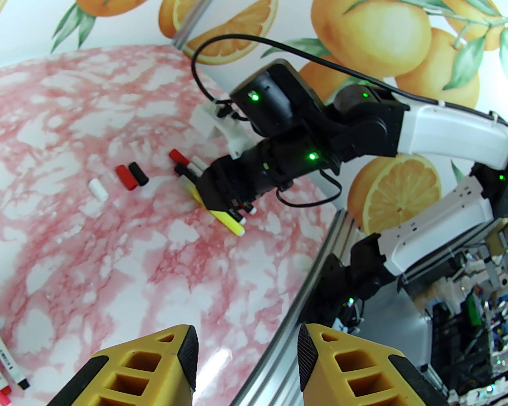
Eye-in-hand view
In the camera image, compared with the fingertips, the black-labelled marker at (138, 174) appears higher.
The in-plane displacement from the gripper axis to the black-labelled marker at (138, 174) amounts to 138 millimetres to the left and 44 millimetres down.
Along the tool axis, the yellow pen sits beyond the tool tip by 295 millimetres.
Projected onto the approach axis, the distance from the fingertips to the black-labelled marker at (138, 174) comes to 288 millimetres.
